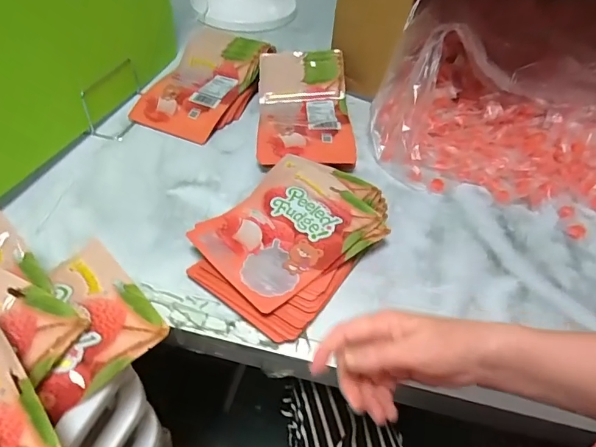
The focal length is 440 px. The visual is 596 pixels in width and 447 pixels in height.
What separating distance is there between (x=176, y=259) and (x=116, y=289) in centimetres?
17.6

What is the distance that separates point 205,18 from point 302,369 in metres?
0.914

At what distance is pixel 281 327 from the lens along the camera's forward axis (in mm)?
503

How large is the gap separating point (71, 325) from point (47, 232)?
11.11 inches

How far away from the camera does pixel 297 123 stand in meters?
0.782

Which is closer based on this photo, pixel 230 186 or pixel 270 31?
pixel 230 186

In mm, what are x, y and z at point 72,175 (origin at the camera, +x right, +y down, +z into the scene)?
(-339, -73, 667)

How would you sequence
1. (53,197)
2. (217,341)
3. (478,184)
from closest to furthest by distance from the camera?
(217,341)
(53,197)
(478,184)

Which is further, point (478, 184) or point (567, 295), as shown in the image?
point (478, 184)

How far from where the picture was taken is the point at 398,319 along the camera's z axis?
38.9cm

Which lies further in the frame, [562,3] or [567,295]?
[562,3]

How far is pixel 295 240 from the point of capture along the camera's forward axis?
576 millimetres

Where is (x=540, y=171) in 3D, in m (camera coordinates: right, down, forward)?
(0.385, -0.083, 0.704)

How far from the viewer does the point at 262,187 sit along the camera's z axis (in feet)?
2.102

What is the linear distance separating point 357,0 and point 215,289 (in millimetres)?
560

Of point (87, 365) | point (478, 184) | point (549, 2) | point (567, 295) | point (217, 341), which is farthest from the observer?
point (549, 2)

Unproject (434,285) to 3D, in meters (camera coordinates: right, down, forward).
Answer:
(0.179, 0.082, 0.579)

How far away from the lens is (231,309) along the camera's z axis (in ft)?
1.735

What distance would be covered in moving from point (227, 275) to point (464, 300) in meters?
0.300

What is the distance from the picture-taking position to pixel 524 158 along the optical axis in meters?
0.718

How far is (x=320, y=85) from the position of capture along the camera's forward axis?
808 mm

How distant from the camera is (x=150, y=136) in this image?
758 mm

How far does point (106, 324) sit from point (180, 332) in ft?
0.448
